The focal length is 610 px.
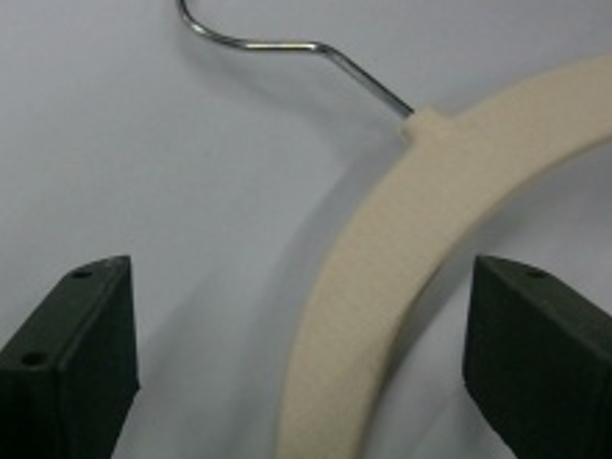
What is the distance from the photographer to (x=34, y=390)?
0.06 m

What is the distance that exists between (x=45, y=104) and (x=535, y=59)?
0.12 m

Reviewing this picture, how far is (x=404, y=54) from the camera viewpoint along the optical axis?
15.0 cm

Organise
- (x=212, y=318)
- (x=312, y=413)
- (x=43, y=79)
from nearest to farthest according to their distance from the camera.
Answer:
(x=312, y=413) < (x=212, y=318) < (x=43, y=79)

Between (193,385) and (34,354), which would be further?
(193,385)

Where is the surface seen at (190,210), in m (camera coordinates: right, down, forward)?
(-0.025, -0.004, 0.129)

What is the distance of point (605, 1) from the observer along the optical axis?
6.36 inches

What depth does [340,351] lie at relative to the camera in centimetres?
9.6

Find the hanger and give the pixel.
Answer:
(376,287)

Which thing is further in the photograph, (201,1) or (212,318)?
(201,1)

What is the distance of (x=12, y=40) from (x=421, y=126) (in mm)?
106

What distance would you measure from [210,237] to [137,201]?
0.02 metres

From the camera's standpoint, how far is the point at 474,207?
100 millimetres

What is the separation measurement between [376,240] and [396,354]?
0.03 m

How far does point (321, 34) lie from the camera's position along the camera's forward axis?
151mm

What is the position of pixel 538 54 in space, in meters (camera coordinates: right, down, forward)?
(0.056, -0.042, 0.152)

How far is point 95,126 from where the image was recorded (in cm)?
13.6

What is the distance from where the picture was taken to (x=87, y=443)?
0.07 meters

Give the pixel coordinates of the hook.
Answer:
(279, 45)
